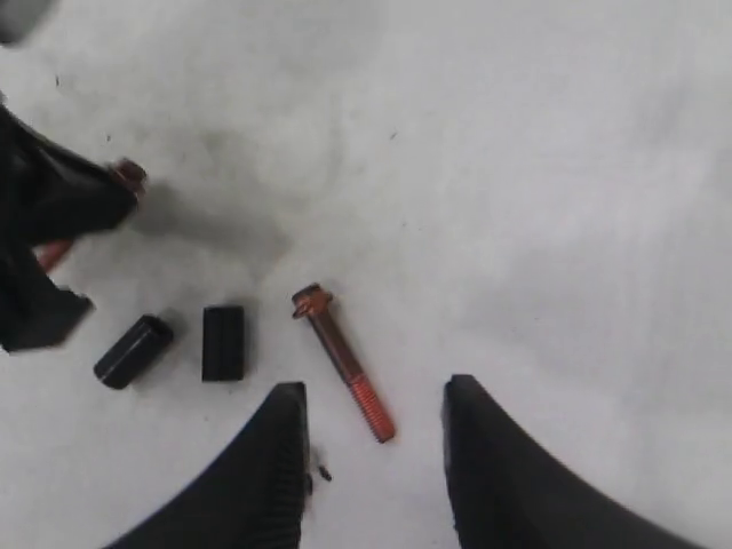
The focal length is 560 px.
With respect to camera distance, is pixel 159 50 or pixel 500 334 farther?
pixel 159 50

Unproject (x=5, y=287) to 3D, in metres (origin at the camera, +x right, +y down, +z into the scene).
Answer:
(-0.106, 0.011, 0.164)

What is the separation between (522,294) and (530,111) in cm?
7.6

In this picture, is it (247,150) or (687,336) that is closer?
(687,336)

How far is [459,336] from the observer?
0.23m

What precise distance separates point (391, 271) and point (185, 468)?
0.399ft

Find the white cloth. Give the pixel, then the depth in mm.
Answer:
(548, 172), 230 mm

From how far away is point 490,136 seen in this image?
23.5 cm

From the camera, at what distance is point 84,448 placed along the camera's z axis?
0.818ft

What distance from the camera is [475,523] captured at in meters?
0.10

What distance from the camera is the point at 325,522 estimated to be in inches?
9.01

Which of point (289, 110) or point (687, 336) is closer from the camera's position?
point (687, 336)

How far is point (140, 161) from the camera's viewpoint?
261 millimetres

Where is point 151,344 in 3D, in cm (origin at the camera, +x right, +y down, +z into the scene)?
(-9.4, 4.1, 24.1)

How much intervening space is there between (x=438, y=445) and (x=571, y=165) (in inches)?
4.92

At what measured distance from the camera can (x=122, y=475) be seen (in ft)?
0.80

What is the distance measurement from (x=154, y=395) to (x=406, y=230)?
0.13 meters

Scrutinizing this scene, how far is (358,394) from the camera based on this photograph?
0.753ft
